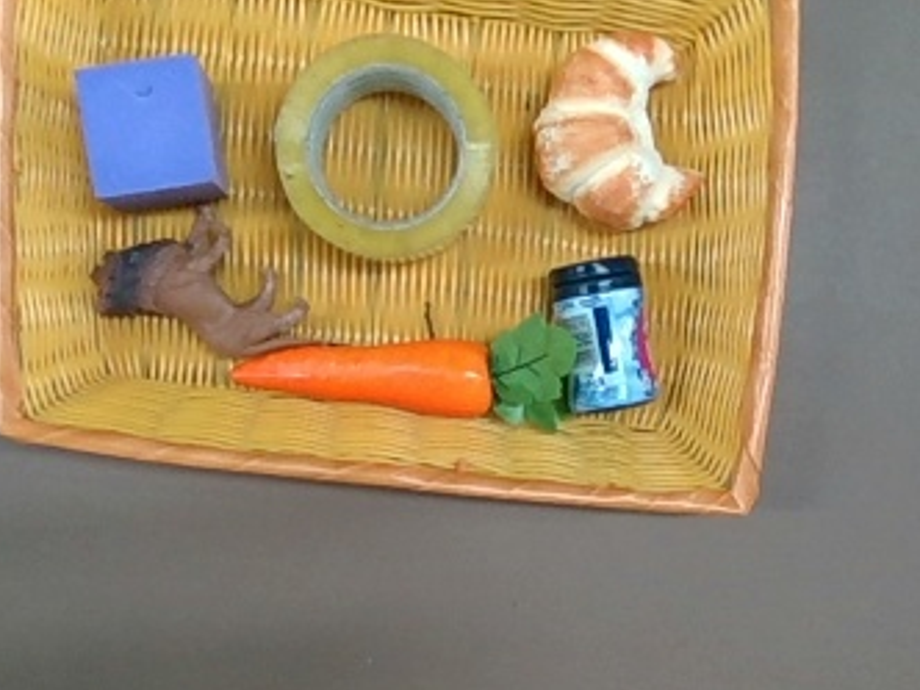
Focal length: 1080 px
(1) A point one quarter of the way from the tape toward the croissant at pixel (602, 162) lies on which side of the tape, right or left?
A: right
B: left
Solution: A: right
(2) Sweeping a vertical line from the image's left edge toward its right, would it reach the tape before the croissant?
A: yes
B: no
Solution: A: yes
